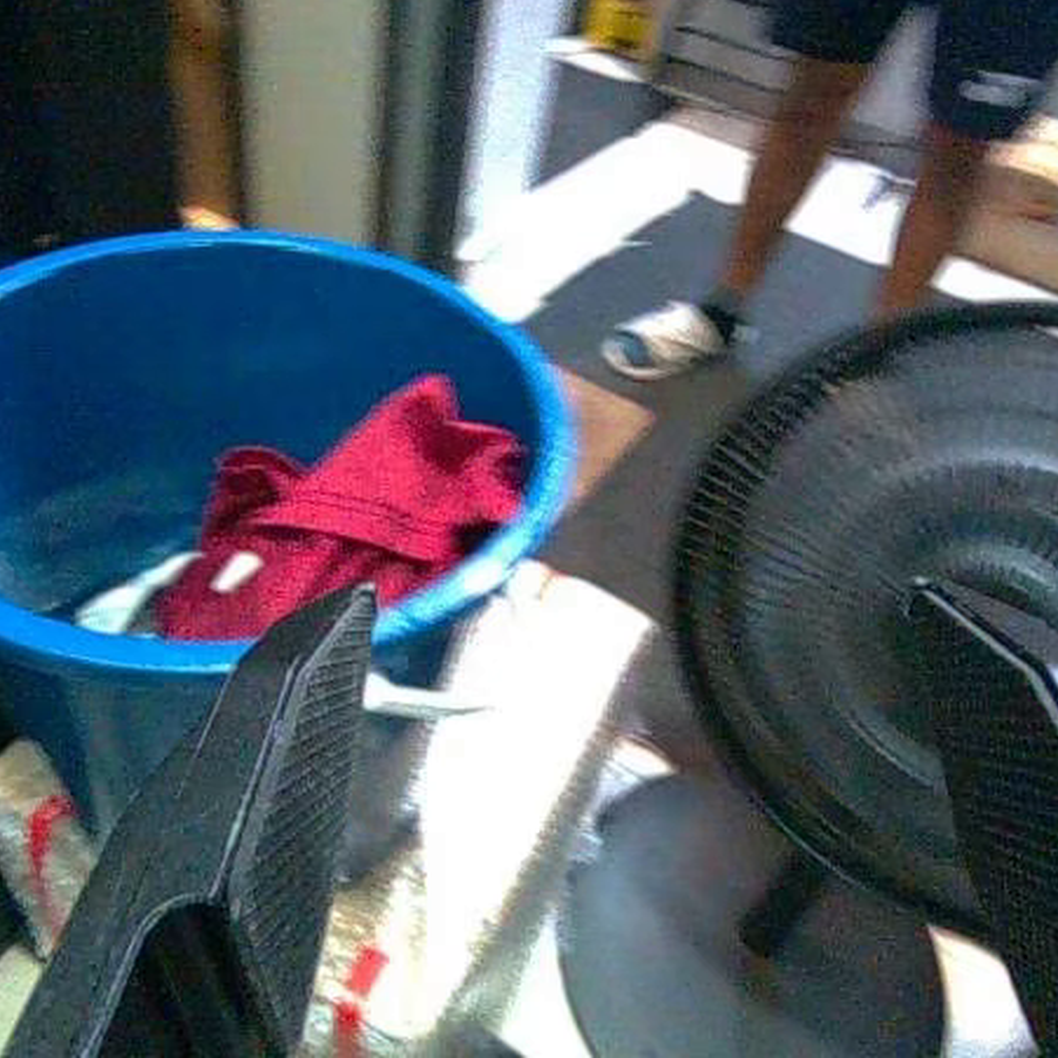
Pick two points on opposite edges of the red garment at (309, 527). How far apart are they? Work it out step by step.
Real size ~ 18.6 cm
Opposite edges: (184, 575), (519, 447)
Apparent size = sqrt((519 - 184)**2 + (575 - 447)**2) = 359 px
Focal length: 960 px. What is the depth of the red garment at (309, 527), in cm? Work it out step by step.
Depth = focal length * real size / apparent size = 960 * 18.6 / 359 = 49.7 cm
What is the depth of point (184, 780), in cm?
7.7
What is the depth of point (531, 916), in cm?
70.0
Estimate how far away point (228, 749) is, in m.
0.08
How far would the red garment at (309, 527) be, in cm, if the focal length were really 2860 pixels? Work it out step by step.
Depth = focal length * real size / apparent size = 2860 * 18.6 / 359 = 148.2 cm
